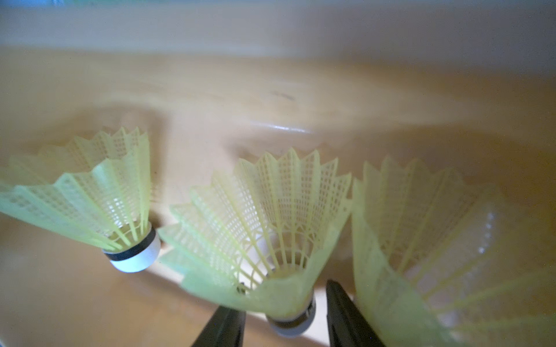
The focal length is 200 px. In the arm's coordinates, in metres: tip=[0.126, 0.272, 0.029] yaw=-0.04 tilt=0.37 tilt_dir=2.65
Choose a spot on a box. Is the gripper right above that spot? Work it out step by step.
Box: at (271, 90)
Where the gripper would land: (280, 290)
Error right in the image ≈ -0.008 m
Error up in the image ≈ 0.086 m
Image right, in the arm's axes = (cos(yaw), sin(yaw)) = (cos(-0.04), sin(-0.04)) = (0.999, -0.040)
Image up, in the arm's axes = (-sin(yaw), cos(yaw)) = (0.040, 0.999)
Move = error right · image right + error up · image up = -0.008 · (0.999, -0.040) + 0.086 · (0.040, 0.999) = (-0.005, 0.086) m
Goal = tip + move = (0.126, 0.272) + (-0.005, 0.086) = (0.121, 0.358) m
Distance to move = √((-0.005)² + 0.086²) = 0.086 m
Lined up (within 0.02 m)? 0.086 ≥ 0.02, so no
